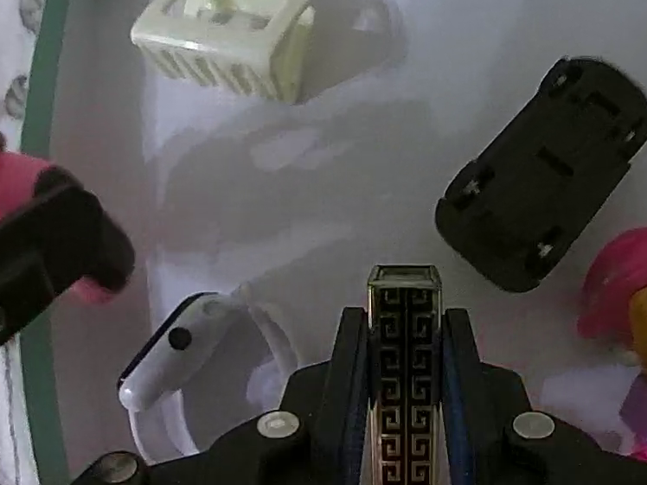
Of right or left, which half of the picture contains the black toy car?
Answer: right
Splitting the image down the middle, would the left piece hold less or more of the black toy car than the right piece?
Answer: less
